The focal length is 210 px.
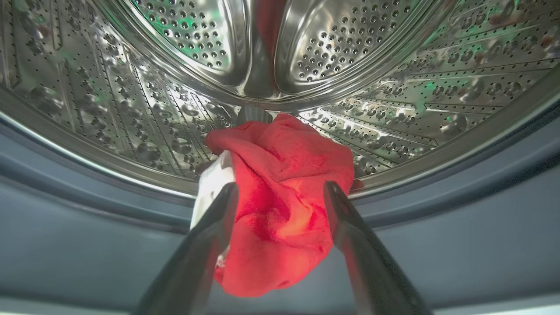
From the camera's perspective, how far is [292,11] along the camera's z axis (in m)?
0.310

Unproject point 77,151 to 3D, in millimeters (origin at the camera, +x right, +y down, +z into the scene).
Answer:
(-157, -15, 156)

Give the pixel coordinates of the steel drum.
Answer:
(131,110)

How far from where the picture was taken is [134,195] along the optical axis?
15.7 cm

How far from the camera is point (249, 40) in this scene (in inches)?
13.34

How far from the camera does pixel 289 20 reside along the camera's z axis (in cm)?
32.0

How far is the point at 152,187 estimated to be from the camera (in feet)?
0.545

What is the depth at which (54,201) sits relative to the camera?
12.9 centimetres

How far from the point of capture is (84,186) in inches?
5.69

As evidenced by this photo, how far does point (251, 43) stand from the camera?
343mm

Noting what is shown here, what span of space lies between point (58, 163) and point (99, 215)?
0.052m

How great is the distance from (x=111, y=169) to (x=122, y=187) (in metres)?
0.018

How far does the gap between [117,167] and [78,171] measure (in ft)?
0.078

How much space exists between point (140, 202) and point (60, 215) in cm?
4.5

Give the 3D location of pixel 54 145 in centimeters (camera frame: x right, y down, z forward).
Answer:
(-16.9, -1.9, 14.8)
